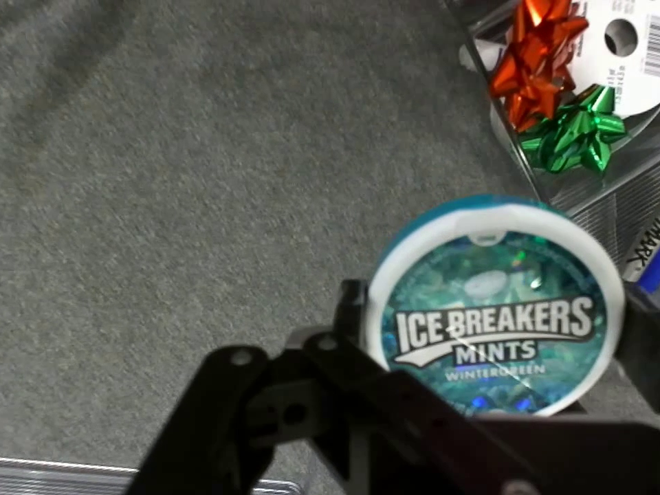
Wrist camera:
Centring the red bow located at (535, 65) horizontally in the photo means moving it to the left.
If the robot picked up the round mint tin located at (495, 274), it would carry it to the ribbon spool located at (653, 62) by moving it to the right in the frame.
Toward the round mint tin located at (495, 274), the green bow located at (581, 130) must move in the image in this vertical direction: down.
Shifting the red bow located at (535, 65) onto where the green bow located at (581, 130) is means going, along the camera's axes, 1 inch to the right, 1 inch down and 1 inch forward.
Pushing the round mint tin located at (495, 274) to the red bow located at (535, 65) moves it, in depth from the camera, farther
